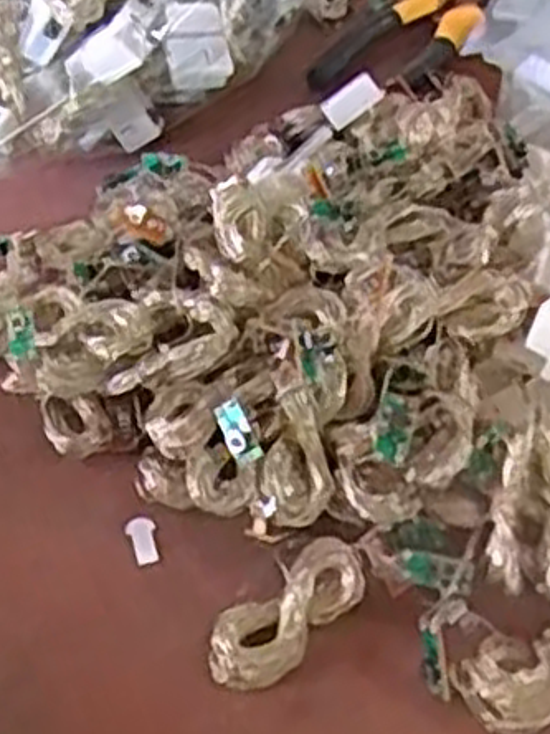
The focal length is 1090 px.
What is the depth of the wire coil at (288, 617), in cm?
34.2
